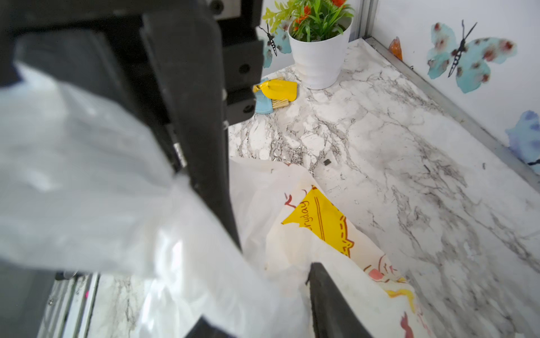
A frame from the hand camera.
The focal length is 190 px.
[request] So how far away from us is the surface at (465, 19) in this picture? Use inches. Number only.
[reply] 12.6
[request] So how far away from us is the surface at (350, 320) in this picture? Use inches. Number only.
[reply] 2.5
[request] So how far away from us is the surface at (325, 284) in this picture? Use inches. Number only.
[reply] 3.1
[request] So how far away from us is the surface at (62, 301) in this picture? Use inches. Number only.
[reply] 13.0
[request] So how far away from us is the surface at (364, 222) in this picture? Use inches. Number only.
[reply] 11.5
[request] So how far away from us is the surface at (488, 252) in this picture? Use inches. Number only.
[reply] 9.5
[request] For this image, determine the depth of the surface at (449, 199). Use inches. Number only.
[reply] 11.1
